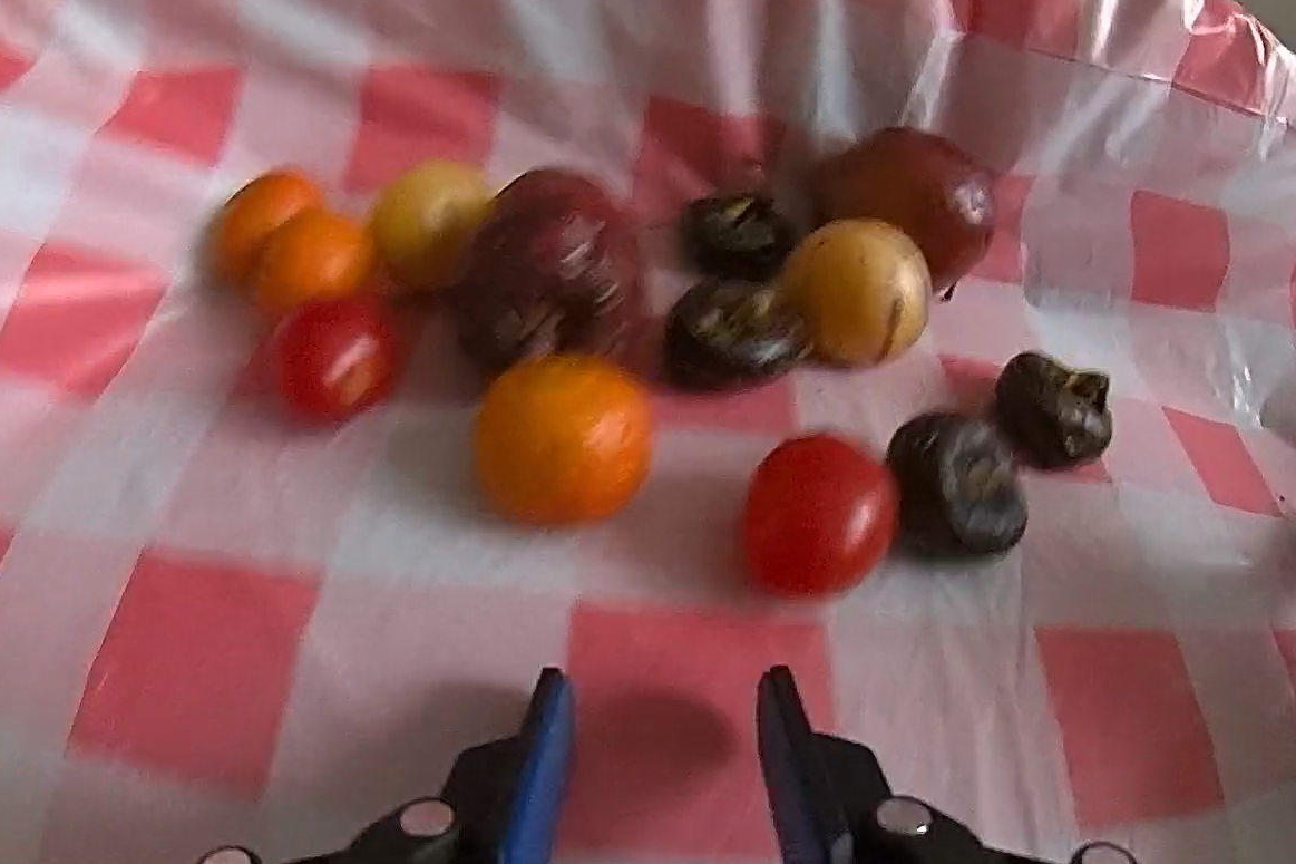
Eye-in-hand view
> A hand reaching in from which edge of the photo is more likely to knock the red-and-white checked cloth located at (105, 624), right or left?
Left.
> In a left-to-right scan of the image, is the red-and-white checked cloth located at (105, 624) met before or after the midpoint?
Before.
